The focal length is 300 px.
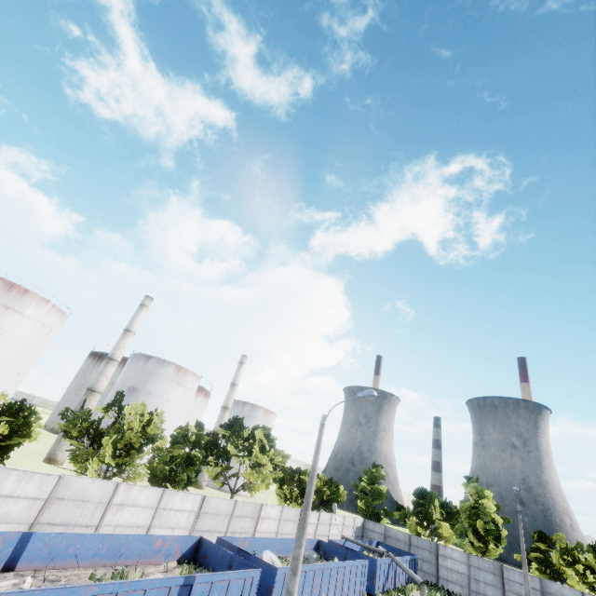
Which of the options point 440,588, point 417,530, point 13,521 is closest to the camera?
point 13,521

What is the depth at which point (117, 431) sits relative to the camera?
20.6 meters

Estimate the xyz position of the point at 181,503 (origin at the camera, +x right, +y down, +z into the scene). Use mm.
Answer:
(-7108, 12489, 18125)

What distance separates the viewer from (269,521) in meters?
24.0

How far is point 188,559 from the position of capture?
15.3 metres

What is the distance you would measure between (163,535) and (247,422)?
53.0m

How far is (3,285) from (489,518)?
60.7 metres

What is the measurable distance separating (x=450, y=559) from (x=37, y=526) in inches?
1465

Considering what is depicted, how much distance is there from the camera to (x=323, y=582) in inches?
683

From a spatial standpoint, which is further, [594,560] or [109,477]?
[594,560]

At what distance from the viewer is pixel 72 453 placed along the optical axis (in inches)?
715

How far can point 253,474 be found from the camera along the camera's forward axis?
26.9 meters

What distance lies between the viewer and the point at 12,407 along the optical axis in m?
15.4

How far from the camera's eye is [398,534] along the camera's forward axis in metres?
34.6

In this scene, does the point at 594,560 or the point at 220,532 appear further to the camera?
the point at 594,560

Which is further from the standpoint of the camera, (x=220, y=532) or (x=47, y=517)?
(x=220, y=532)

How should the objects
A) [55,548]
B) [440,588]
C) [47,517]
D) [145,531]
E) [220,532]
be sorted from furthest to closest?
[440,588] > [220,532] > [145,531] > [47,517] > [55,548]

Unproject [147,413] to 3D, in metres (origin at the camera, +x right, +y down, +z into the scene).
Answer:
(-9.75, 7.52, 19.33)

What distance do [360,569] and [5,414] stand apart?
24158mm

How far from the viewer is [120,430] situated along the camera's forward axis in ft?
68.0

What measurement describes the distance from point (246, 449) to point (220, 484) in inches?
173

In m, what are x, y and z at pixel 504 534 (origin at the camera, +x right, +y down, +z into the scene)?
(23.15, 26.49, 33.44)

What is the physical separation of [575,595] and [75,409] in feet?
188
